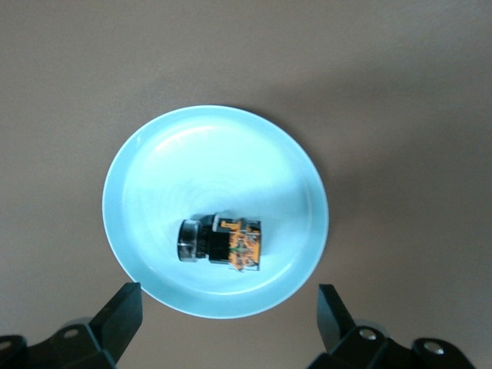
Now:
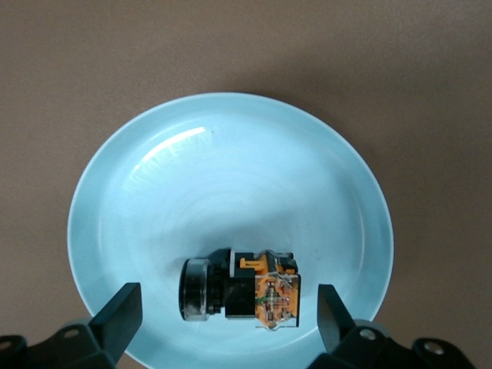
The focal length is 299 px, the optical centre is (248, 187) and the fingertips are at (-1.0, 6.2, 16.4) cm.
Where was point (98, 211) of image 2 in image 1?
[124, 183]
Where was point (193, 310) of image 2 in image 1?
[186, 253]
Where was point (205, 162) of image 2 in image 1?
[201, 152]
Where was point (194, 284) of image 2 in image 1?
[188, 236]
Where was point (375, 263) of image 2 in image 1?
[317, 229]
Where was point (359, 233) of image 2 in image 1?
[308, 208]
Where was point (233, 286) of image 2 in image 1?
[214, 238]
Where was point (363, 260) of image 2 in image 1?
[310, 227]
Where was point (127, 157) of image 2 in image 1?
[145, 147]
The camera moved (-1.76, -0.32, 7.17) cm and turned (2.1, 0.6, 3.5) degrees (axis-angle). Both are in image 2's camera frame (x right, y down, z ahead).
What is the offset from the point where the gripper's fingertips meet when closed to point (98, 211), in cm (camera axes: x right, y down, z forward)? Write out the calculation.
Same point in image 1: (124, 183)
Lens distortion: small
Without the rotation = (124, 183) rotated by (-2.1, -0.6, -3.5) degrees = (121, 202)
Parallax in x = 121 - 98 = 23 px
Pixels from centre = 121 - 248 = -127 px
Depth = (focal length * move right - pixels from centre * move ahead) / parallax = (299 * (-1.76) - (-127) * 7.17) / 23 = (-526.24 - (-910.59)) / 23 = 384.35 / 23 = 16.7 cm
Right of the camera = (x - centre x) * depth / focal length = (98 - 248) * 16.7 / 299 = -8.4 cm
Down from the camera = (y - centre y) * depth / focal length = (211 - 187) * 16.7 / 299 = 1.3 cm
Offset = (right, down, depth) - fingertips = (-8.4, 1.3, 16.7) - (-1.0, 6.2, 16.4) = (-7.4, -4.9, 0.3) cm
Is that point where the fingertips would close? no
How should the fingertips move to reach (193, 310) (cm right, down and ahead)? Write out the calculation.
Same point in image 1: (186, 253)
Lens distortion: small
Without the rotation = (186, 253) rotated by (-2.1, -0.6, -3.5) degrees = (187, 269)
Parallax in y = 269 - 310 = -41 px
Pixels from centre = 269 - 187 = 82 px
Depth = (focal length * move down - pixels from centre * move ahead) / parallax = (299 * (-0.32) - 82 * 7.17) / (-41) = (-95.68 - 587.94) / (-41) = -683.62 / (-41) = 16.7 cm
Right of the camera = (x - centre x) * depth / focal length = (193 - 248) * 16.7 / 299 = -3.1 cm
Down from the camera = (y - centre y) * depth / focal length = (310 - 187) * 16.7 / 299 = 6.9 cm
Offset = (right, down, depth) - fingertips = (-3.1, 6.9, 16.7) - (-1.0, 6.2, 16.4) = (-2.1, 0.7, 0.3) cm
Is that point where the fingertips would close? maybe
